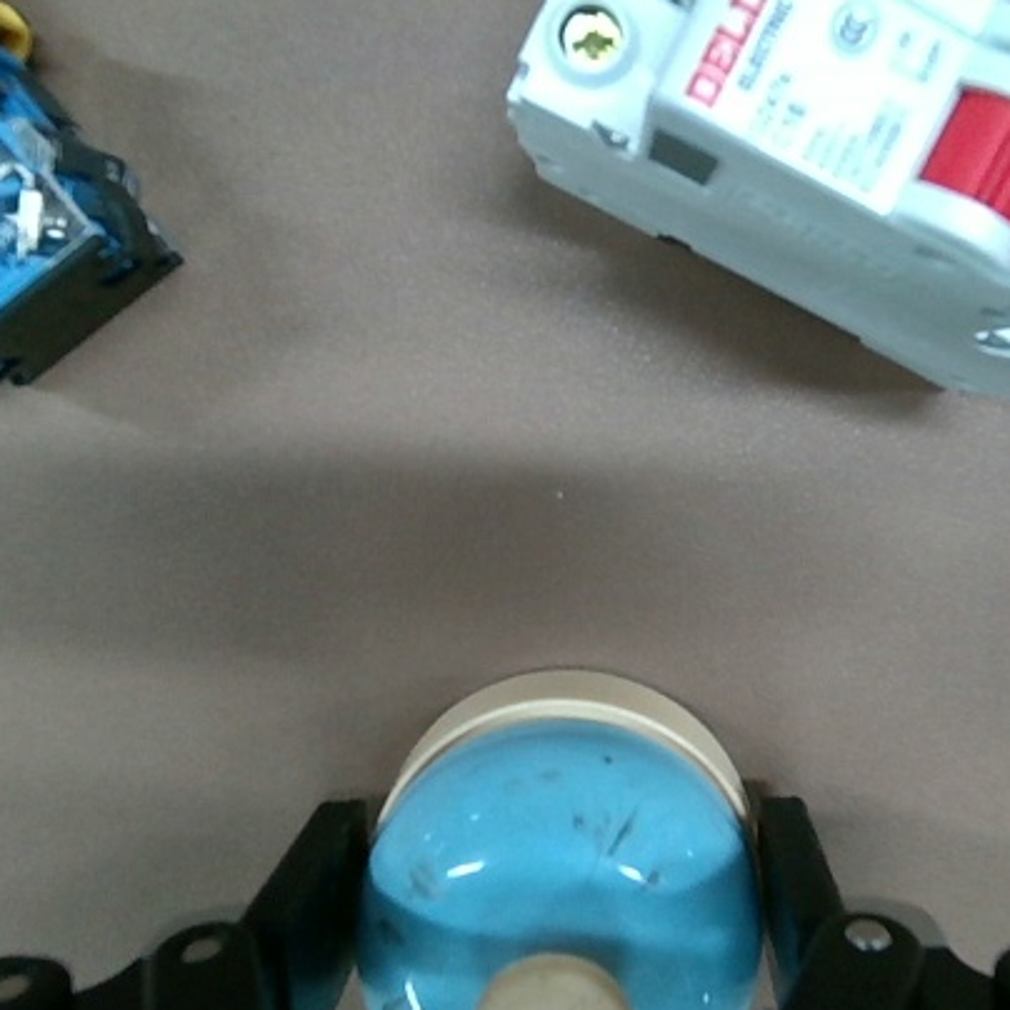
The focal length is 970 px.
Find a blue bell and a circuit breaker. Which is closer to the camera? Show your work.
Blue bell: at (561, 896), depth ≈ 12.2 cm
Circuit breaker: at (898, 121), depth ≈ 8.5 cm
Comparison: 8.5 < 12.2
Closer: circuit breaker
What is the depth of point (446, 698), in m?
0.155
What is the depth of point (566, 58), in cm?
10.4
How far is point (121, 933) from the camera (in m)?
0.156
